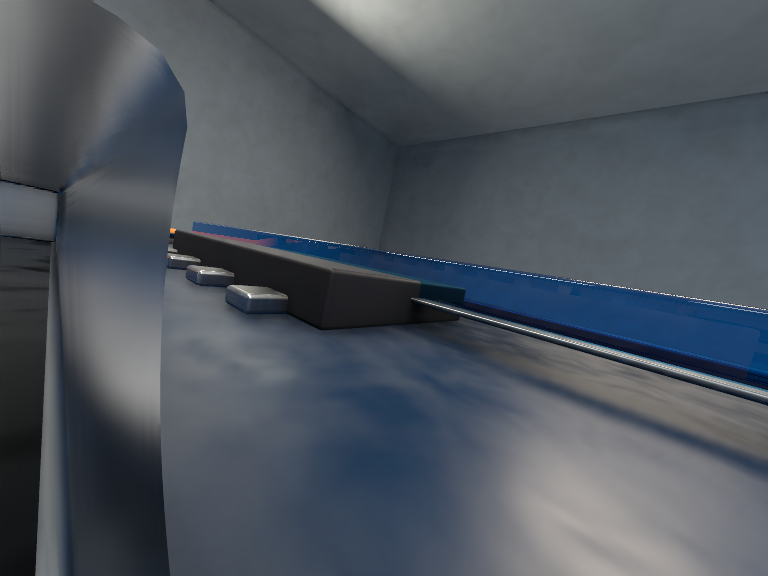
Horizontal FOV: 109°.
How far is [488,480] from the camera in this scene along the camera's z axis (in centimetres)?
6.1

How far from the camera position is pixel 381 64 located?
3.221 m

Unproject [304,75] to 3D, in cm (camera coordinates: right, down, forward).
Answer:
(-106.2, -283.8, 368.4)

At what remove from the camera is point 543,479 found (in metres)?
0.065

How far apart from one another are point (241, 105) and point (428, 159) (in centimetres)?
300.7

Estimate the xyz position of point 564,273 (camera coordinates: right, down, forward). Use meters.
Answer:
(2.314, -0.186, 3.536)

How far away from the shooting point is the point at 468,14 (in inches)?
94.88

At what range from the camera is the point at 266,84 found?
335.8cm

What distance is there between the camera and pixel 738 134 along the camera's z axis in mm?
2700

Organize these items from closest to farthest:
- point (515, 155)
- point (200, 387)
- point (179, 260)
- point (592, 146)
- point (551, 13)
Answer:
point (200, 387), point (179, 260), point (551, 13), point (592, 146), point (515, 155)

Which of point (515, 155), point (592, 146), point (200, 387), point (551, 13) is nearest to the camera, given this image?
point (200, 387)

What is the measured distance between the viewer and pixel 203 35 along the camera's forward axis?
2824 millimetres

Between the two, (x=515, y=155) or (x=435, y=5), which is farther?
(x=515, y=155)

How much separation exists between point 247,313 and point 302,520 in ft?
0.419

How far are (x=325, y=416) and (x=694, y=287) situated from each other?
421.2 cm

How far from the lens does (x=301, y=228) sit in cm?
411.2

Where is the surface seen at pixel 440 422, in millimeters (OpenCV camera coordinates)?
(17, 39, 81)

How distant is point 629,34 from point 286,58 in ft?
11.619

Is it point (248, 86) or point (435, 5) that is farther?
point (248, 86)

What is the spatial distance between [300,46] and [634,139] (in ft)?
13.148

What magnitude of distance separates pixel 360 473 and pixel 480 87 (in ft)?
13.736

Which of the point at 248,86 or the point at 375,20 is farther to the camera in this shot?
the point at 248,86

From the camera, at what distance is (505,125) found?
3934mm
